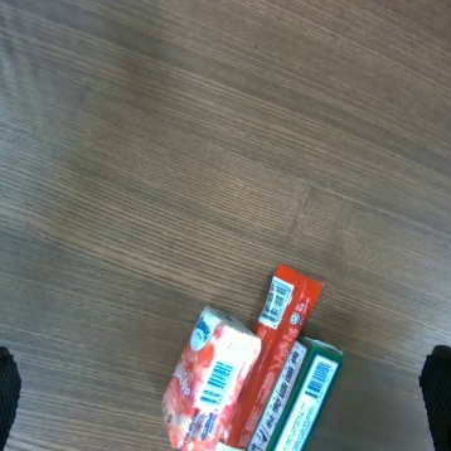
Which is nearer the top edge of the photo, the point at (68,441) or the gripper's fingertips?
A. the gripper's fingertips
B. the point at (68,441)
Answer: A.
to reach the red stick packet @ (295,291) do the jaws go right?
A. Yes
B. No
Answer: A.
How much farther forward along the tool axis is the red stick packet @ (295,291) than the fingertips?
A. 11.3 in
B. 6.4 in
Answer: B.
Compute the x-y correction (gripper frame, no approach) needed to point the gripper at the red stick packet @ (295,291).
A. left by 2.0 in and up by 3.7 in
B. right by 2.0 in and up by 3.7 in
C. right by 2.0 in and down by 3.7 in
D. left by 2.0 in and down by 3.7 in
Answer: C.
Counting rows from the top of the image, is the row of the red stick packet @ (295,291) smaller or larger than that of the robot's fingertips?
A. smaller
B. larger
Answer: A.
